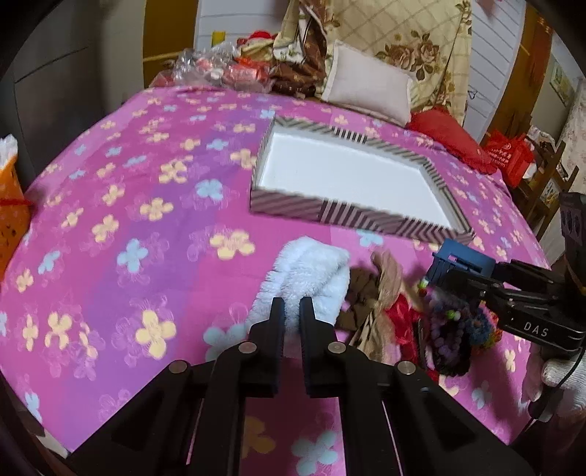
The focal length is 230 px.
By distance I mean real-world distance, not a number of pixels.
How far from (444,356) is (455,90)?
119.1cm

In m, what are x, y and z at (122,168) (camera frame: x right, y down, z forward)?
(-0.279, -0.127, 0.273)

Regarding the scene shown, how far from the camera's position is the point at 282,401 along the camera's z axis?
0.140 m

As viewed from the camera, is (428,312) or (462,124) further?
(462,124)

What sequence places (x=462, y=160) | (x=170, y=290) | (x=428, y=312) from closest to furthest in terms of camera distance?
(x=170, y=290)
(x=428, y=312)
(x=462, y=160)

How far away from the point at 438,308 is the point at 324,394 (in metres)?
0.204

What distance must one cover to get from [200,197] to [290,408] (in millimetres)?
243

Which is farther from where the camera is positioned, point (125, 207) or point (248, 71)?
point (248, 71)

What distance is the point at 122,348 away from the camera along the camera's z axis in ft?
0.440

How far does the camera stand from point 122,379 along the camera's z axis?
0.118m

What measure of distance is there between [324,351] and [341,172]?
312 mm

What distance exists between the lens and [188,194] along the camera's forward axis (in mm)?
256

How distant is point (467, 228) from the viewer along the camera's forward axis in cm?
27.7

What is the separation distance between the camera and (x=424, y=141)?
0.525m

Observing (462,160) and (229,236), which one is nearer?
(229,236)

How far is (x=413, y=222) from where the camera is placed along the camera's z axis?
9.68 inches

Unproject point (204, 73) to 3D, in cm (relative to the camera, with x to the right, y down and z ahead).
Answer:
(-35.2, -68.8, 64.8)

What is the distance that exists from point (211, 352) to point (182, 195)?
193 millimetres

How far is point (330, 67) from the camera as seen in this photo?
0.745 metres

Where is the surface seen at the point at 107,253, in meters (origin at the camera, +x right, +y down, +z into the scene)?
(-0.202, 0.008, 0.183)

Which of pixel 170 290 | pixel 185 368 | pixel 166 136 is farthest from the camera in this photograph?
pixel 166 136

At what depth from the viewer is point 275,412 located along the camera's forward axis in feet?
0.437

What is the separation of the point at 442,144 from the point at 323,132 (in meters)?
0.567
